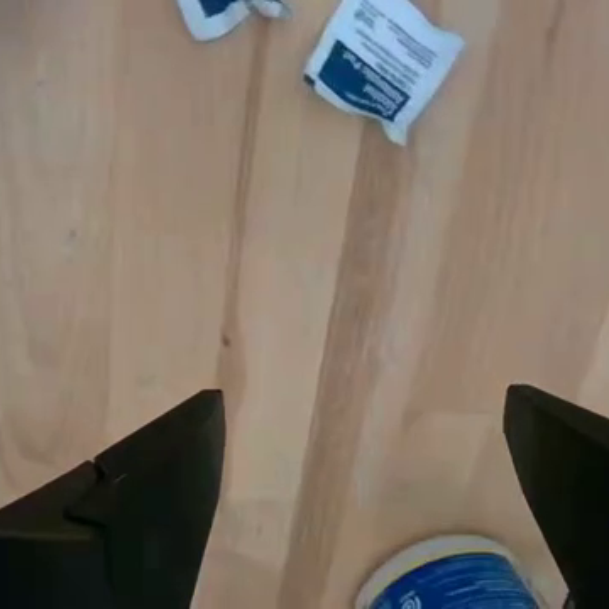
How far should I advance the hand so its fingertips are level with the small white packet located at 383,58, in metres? I'd say 0.129 metres.
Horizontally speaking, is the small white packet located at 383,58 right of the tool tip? yes
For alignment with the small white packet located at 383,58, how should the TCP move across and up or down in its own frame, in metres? Go 0.017 metres right and 0.074 metres up.
